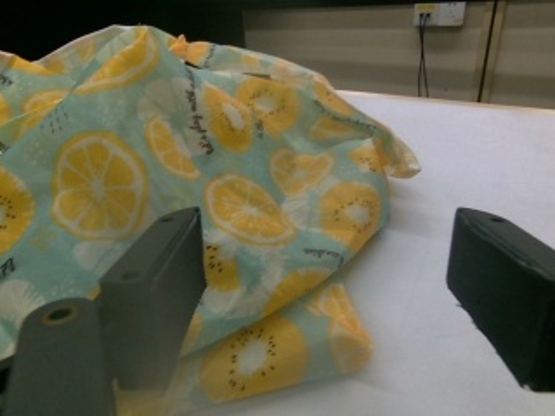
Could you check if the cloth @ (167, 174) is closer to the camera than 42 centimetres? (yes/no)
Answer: yes
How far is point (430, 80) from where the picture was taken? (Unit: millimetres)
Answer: 1471 millimetres
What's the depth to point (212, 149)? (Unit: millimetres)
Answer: 194 millimetres
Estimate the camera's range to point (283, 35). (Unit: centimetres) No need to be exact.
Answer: 169 centimetres
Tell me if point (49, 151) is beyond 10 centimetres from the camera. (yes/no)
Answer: yes
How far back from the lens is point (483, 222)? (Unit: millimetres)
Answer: 86 millimetres
